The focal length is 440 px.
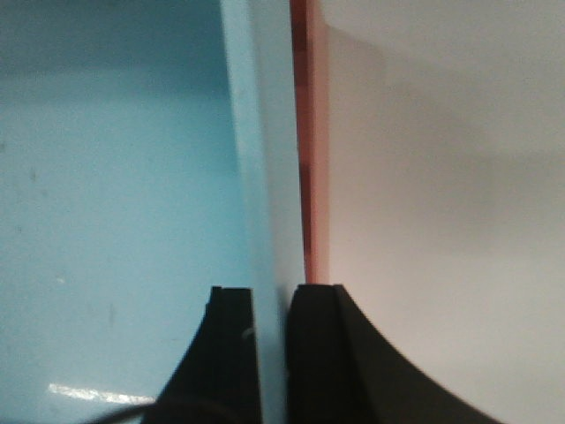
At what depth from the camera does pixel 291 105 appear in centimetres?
13.7

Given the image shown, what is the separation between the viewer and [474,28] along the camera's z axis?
0.290 metres

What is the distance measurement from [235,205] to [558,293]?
237 mm

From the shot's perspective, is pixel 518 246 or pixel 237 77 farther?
pixel 518 246

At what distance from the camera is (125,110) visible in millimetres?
201

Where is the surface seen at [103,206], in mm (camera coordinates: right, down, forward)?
(-85, 4, 210)

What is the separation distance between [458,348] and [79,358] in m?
0.252

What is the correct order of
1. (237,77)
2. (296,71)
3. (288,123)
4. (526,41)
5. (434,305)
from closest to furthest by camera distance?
(237,77) < (288,123) < (296,71) < (526,41) < (434,305)

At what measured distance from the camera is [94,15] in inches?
7.56

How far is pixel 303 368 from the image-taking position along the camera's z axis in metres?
0.082

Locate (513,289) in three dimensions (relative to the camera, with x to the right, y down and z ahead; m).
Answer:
(0.160, 0.064, 0.304)

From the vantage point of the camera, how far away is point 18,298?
0.217 m

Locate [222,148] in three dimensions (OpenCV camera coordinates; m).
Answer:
(-0.027, -0.022, 0.200)

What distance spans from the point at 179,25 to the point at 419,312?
0.828ft

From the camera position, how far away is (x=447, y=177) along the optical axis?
30.4 centimetres

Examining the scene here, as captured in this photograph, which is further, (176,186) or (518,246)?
(518,246)

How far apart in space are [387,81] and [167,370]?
0.760 feet

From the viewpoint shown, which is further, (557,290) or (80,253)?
(557,290)

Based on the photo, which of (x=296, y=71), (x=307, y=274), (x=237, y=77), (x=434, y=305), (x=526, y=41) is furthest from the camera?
(x=434, y=305)

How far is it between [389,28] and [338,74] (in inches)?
1.96

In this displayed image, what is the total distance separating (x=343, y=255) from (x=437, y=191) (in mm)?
83

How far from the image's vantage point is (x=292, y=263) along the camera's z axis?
0.374 ft

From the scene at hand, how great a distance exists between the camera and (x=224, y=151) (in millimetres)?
200
